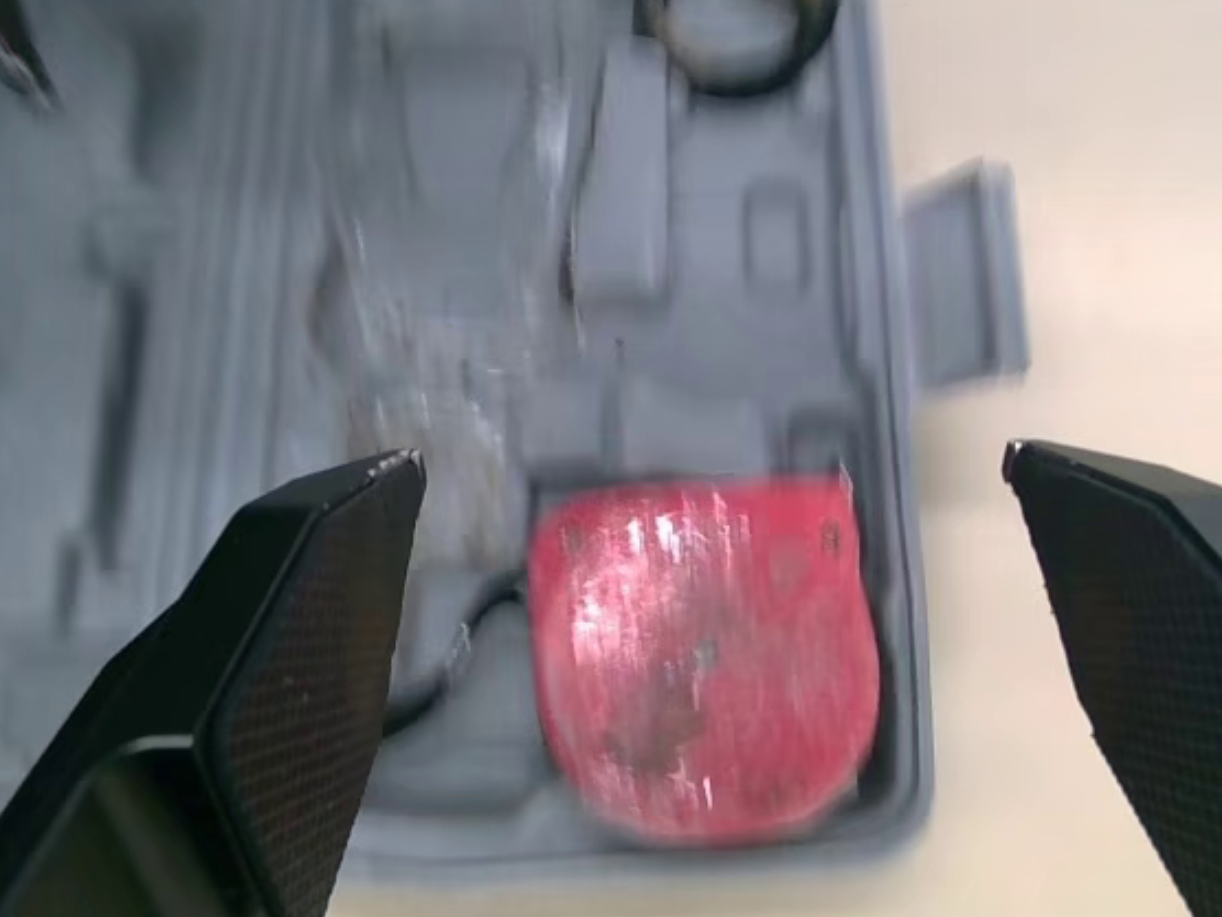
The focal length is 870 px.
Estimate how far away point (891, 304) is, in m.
0.171
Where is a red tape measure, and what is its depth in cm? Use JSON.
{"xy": [706, 645], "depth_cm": 14.7}
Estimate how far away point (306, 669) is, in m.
0.067
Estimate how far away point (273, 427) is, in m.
0.163
